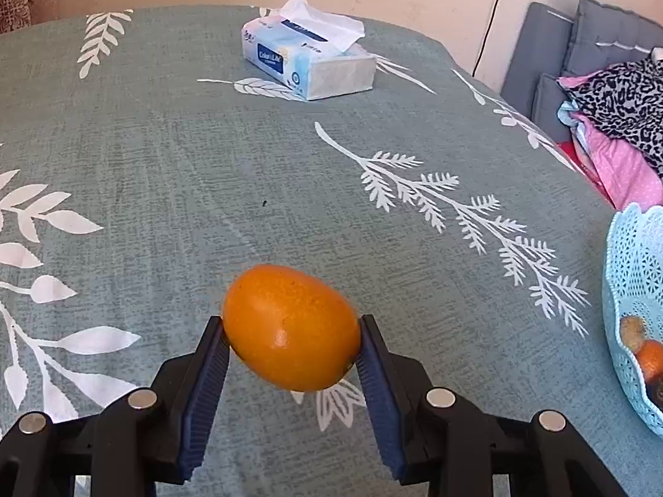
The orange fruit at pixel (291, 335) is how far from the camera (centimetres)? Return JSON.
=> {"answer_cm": 10.1}
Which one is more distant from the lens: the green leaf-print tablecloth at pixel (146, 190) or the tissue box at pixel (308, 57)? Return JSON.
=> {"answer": "tissue box"}
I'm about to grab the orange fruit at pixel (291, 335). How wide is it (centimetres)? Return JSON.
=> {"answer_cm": 4.4}
